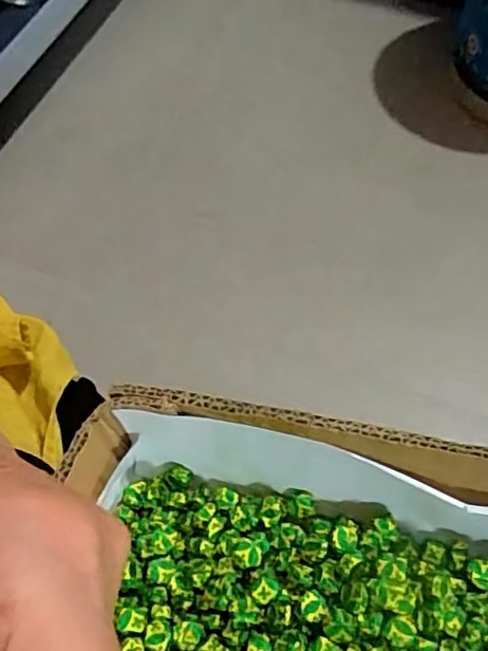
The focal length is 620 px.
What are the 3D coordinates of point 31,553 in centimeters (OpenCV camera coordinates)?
(-4.2, 4.6, 12.3)

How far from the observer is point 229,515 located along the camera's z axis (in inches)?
10.83

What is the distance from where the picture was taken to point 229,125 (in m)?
0.99

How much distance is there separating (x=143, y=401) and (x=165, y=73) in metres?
0.90

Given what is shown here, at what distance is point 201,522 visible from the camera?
0.900ft

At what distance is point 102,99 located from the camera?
1.03m

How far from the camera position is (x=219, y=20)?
3.642 feet

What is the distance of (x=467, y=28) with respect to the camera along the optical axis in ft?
2.80

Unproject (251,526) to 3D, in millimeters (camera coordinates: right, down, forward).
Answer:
(5, 92, 271)

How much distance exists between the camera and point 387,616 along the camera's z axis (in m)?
0.23

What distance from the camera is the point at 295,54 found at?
1.02 meters

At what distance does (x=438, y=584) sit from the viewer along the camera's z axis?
23.3 cm

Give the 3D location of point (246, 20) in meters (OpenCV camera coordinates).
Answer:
(0.011, -0.508, 1.090)
